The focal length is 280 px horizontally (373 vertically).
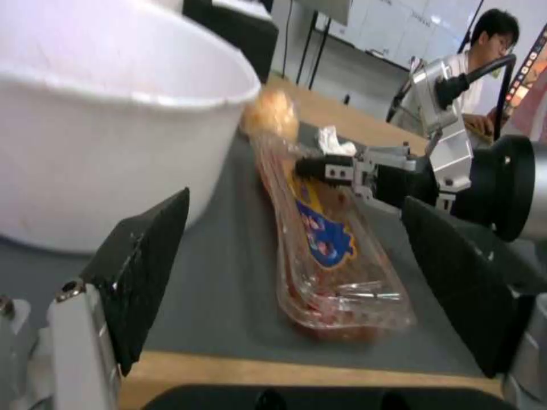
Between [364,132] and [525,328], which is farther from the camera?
[364,132]

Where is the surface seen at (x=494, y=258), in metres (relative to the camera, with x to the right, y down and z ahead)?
(0.066, 0.012, 0.082)

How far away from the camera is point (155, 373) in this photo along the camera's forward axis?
154mm

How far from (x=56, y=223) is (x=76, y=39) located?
17.9 centimetres

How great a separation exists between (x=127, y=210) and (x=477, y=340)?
0.176 meters

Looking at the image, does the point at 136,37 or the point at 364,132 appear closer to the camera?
the point at 136,37

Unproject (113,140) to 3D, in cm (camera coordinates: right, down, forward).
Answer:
(-8.2, -2.5, 14.2)

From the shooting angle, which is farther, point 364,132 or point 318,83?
point 318,83

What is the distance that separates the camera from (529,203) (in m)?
0.203

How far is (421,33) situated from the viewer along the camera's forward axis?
2876mm

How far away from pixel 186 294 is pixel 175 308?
12 millimetres

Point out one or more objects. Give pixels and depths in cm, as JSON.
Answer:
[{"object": "crumpled tissue", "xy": [334, 142], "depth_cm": 42.5}]

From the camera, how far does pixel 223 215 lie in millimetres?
268

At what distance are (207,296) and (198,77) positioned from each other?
6.77 inches

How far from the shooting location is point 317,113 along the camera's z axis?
0.599 meters

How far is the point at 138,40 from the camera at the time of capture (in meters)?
0.293

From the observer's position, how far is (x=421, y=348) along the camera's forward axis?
0.775 ft

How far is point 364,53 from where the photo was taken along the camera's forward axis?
2922 millimetres
